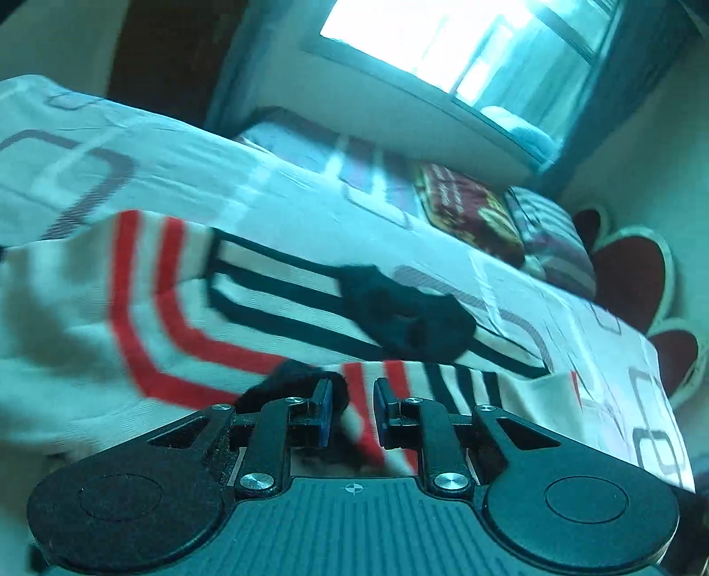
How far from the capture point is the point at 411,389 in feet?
0.772

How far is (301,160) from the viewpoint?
1135 mm

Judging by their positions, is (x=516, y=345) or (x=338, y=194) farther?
(x=338, y=194)

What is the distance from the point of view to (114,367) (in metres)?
0.141

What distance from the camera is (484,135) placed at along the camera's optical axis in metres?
1.592

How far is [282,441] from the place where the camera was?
0.251 feet

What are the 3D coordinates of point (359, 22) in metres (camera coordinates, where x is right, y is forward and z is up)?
(0.031, 1.344, 1.589)

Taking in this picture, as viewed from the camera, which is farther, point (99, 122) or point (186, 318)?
point (99, 122)

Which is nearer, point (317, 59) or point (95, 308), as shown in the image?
point (95, 308)

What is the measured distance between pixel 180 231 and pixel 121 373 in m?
0.117

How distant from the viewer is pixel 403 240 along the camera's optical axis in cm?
41.2

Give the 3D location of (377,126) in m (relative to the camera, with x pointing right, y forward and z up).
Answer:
(0.127, 1.587, 0.969)

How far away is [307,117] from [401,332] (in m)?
1.659

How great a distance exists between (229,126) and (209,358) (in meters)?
1.679

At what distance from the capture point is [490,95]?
2369mm

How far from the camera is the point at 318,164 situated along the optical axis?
3.886ft

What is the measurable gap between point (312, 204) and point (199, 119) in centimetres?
168.5

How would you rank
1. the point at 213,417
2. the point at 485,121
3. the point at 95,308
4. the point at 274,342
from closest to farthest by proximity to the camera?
the point at 213,417 → the point at 95,308 → the point at 274,342 → the point at 485,121

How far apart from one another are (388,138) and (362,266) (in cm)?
158.9

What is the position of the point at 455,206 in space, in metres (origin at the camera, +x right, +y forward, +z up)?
(0.395, 1.205, 0.391)

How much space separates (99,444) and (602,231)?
7.177 ft

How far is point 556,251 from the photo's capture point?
4.188 feet

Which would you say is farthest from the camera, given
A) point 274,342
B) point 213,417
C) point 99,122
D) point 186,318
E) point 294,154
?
point 294,154
